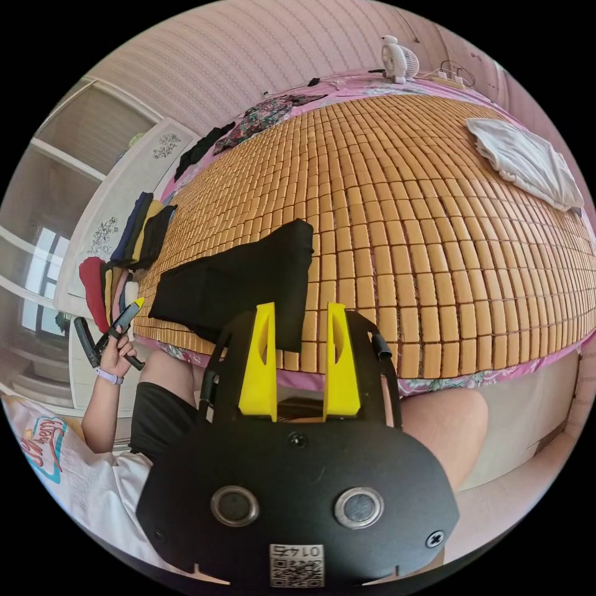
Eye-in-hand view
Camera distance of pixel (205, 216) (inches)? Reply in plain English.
I'd say 19in.
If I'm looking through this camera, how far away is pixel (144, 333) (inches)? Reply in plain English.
That's 21in.
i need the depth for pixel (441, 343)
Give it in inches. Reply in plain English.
About 6in.
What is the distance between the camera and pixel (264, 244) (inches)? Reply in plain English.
Roughly 11in.
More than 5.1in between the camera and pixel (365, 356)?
No
